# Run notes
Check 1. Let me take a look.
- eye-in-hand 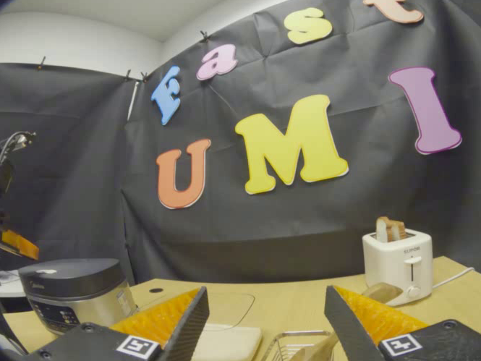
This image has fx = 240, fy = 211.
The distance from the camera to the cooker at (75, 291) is 27.8 cm.
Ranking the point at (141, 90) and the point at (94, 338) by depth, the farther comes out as the point at (141, 90).
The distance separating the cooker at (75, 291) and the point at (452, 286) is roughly 77.6 cm.
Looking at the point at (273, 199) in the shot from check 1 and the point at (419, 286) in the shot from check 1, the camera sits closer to the point at (419, 286) in the shot from check 1.
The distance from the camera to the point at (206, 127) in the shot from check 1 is 98.7 cm.
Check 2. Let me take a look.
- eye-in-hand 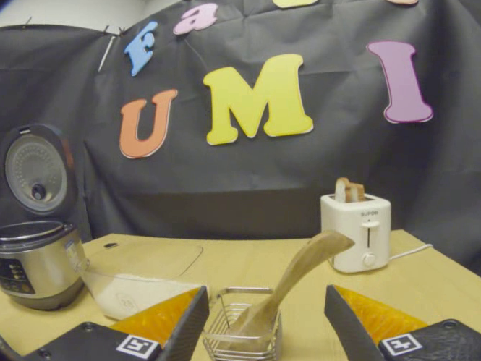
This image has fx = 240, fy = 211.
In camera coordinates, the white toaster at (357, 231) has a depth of 42.0 cm.
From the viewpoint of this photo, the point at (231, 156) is 74.9 cm away.
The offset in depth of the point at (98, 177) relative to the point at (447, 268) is 67.1 cm.
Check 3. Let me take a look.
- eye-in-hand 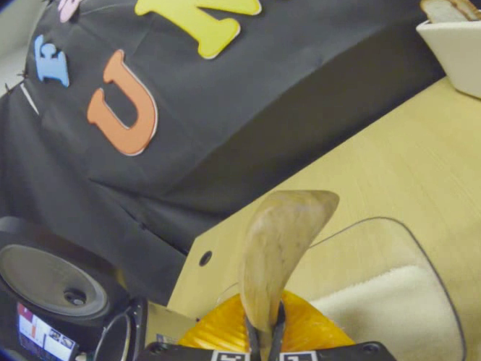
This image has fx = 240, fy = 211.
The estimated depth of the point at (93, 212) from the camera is 83.6 cm.
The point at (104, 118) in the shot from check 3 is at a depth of 67.2 cm.
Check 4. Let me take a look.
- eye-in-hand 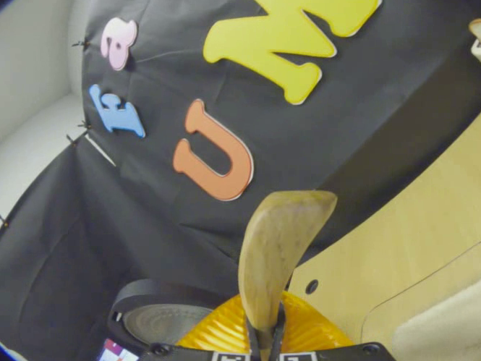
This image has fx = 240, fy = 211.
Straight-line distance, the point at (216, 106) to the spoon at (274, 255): 61.5 cm.
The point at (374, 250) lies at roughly 49.0 cm from the camera.
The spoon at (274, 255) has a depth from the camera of 9.0 cm.
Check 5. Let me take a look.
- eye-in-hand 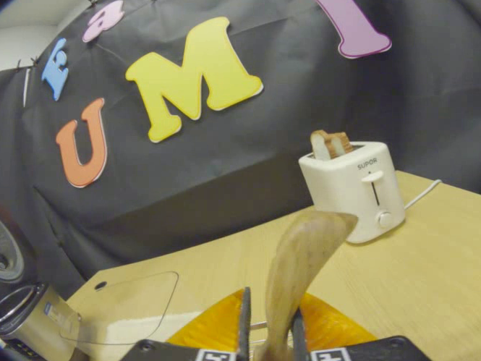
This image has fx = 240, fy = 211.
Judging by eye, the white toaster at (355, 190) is 35.4 cm from the camera.
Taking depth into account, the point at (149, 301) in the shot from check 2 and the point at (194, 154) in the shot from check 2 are 61.8 cm apart.
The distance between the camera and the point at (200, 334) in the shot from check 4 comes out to 8.2 cm.
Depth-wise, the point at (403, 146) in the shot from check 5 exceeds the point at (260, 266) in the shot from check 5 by 9.8 cm.
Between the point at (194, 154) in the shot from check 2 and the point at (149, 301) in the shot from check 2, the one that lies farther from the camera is the point at (194, 154) in the shot from check 2.
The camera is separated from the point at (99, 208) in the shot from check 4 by 101.9 cm.
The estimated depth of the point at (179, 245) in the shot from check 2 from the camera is 74.4 cm.
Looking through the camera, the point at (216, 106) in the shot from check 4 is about 63.5 cm away.
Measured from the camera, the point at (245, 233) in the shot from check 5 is 63.4 cm away.
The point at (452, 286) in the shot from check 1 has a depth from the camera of 32.5 cm.
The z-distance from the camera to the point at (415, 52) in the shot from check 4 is 30.9 cm.
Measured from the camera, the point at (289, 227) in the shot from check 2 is 71.1 cm away.
